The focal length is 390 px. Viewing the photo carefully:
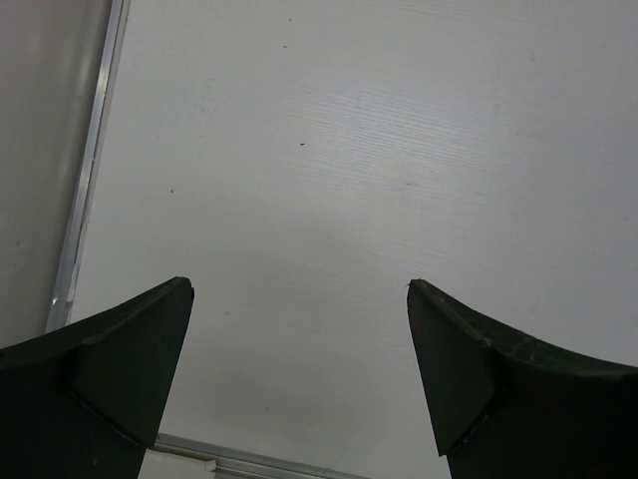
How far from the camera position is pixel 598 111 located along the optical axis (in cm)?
37.2

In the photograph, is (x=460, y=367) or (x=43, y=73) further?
(x=43, y=73)

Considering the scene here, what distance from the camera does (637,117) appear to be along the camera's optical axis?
1.220 ft

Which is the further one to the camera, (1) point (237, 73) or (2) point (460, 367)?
(1) point (237, 73)

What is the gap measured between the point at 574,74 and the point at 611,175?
0.339 ft

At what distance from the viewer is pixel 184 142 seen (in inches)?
15.05

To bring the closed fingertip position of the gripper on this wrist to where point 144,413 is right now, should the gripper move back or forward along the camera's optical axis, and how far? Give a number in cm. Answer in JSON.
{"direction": "back", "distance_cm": 3.9}

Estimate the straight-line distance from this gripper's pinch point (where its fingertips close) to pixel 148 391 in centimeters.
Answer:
6.2

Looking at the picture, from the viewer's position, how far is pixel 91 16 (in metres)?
0.39

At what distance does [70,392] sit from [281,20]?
386 mm

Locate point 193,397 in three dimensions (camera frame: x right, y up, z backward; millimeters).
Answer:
(-118, -154, -390)

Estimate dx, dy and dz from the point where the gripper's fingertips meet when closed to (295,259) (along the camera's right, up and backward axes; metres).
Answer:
(-0.010, 0.000, -0.234)

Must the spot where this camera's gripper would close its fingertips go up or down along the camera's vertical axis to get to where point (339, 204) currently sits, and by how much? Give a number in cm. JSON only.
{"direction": "up", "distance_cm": 5.5}

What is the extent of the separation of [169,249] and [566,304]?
39.3 centimetres

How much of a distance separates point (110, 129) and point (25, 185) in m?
0.09

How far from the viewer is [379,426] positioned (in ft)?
1.27

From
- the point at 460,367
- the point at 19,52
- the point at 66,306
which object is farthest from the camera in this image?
the point at 66,306

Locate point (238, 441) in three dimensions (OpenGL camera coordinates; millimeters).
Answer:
(-73, -199, -390)

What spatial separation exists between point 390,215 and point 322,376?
0.17 meters

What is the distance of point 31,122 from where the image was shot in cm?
36.1

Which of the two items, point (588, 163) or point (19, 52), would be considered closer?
point (19, 52)

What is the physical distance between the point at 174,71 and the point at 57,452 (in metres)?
0.38

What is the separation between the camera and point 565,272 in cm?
37.8

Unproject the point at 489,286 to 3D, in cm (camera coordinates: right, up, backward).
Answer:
(17.4, -4.2, -38.0)

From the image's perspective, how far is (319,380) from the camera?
0.39 metres

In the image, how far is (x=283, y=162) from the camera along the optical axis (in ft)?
1.25

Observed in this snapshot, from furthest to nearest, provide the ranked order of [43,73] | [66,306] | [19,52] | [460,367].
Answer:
[66,306], [43,73], [19,52], [460,367]
